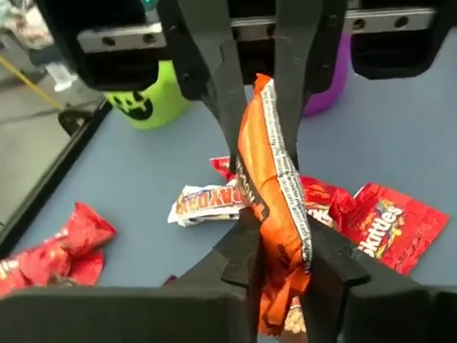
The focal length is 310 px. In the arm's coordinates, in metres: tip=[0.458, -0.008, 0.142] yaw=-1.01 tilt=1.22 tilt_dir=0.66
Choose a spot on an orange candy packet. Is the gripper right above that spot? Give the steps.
Orange candy packet: pixel (273, 181)
Where the gripper would land: (275, 228)
Offset right in the picture ≈ 0.005 m
Offset up in the picture ≈ -0.003 m
Picture right, in the arm's axes = (cos(yaw), sin(yaw)) = (cos(-1.01), sin(-1.01)) = (0.532, -0.847)
Picture up, in the arm's axes = (-sin(yaw), cos(yaw)) = (0.847, 0.532)
Move = offset right × picture right + offset up × picture up = 0.005 × (0.532, -0.847) + (-0.003) × (0.847, 0.532) = (0.000, -0.006) m
New position = tip + move = (0.458, -0.008) + (0.000, -0.006) = (0.458, -0.014) m
Distance to move = √(0.000² + (-0.006)²) = 0.006 m
Lined up (within 0.02 m)? 0.006 < 0.02, so yes
